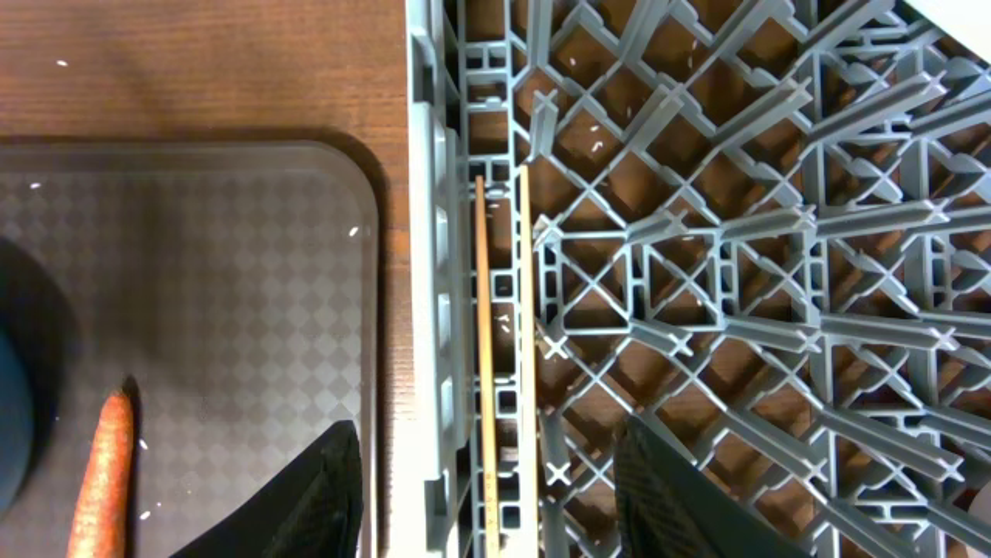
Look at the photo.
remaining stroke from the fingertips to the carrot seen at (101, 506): 14.1 cm.
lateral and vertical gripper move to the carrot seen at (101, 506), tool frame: Left 23.5 cm, then down 17.8 cm.
